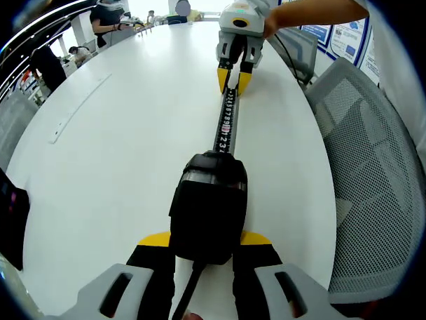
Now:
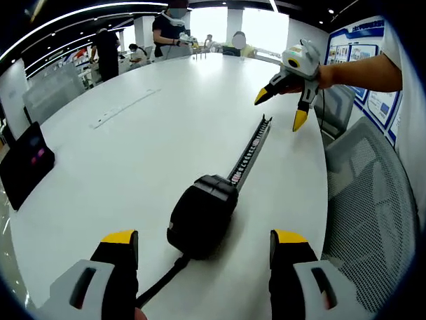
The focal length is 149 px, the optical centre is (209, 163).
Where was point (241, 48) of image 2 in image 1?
[186, 15]
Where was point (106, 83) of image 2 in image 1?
[55, 91]
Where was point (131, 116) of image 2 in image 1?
[86, 114]
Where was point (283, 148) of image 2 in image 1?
[261, 102]
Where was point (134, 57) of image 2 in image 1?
[78, 57]
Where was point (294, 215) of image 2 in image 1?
[295, 172]
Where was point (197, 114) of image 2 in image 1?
[156, 88]
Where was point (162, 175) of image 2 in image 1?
[138, 169]
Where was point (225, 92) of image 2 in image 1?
[181, 58]
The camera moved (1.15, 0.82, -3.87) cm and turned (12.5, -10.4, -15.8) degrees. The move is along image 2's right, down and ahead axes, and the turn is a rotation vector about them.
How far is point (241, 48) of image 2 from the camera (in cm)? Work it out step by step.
Match in image 1: (186, 15)
Lens distortion: too large to triangulate
Depth by eye ~ 152.2 cm
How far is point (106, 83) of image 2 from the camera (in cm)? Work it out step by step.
Match in image 1: (55, 91)
Lens distortion: too large to triangulate
Depth by eye ~ 68.3 cm
